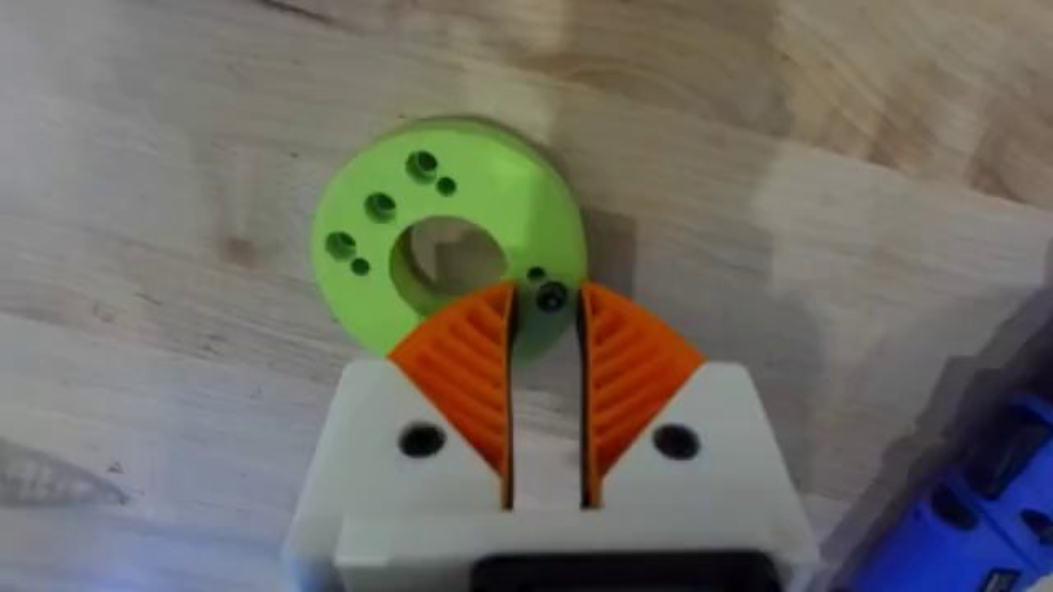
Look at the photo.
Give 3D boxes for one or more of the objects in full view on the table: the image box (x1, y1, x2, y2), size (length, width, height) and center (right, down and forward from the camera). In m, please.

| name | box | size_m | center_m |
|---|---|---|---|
| green plastic ring | [313, 118, 587, 358] | [0.086, 0.069, 0.039] | [-0.027, -0.018, 0.191] |

